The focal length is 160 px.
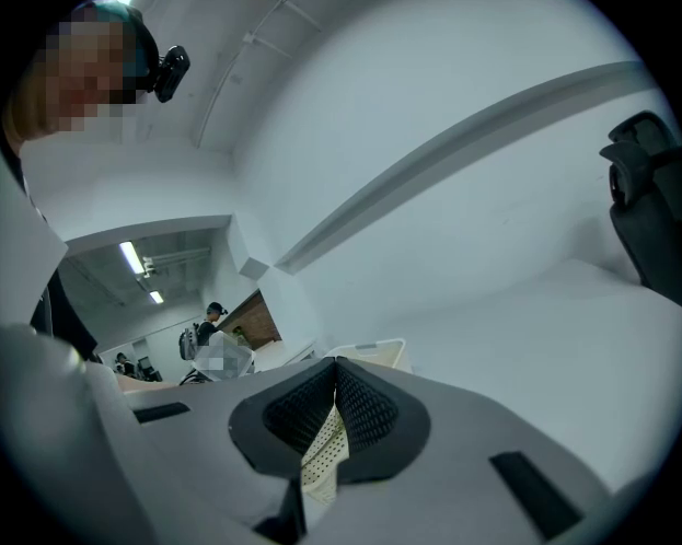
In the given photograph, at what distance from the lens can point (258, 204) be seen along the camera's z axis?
1346 millimetres

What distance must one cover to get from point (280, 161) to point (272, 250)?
729 mm

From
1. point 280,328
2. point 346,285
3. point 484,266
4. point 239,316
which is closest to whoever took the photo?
point 484,266

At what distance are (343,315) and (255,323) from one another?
69.41 inches

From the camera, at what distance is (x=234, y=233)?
1396 millimetres

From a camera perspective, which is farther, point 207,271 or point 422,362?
point 207,271

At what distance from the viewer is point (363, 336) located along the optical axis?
46.85 inches

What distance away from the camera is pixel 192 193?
1.136 meters

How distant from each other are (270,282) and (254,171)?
106.8 cm

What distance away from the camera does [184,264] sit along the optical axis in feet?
9.763

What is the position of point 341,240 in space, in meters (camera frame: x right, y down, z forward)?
(0.000, -0.220, 1.115)

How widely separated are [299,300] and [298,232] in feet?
2.061

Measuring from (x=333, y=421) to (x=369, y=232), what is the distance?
3.026 feet

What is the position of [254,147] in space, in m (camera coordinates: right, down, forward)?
(-0.818, -1.196, 1.244)

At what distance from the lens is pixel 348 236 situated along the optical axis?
107.6cm

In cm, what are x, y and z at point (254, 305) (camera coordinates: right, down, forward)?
(-124.2, 48.3, 219.9)

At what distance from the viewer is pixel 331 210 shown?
944 mm

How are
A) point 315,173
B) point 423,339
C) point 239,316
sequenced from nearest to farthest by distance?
point 423,339 → point 315,173 → point 239,316

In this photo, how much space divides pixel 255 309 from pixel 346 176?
2148mm

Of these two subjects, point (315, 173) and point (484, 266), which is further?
point (315, 173)

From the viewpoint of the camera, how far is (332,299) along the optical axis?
1.278 metres

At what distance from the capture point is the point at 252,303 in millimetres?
2223

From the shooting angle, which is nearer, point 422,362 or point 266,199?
point 422,362
